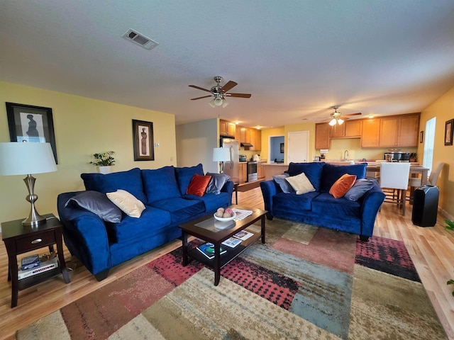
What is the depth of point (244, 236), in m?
2.328
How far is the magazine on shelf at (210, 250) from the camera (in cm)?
198.7
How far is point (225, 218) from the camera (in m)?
2.049
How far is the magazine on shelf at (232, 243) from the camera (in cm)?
211.5
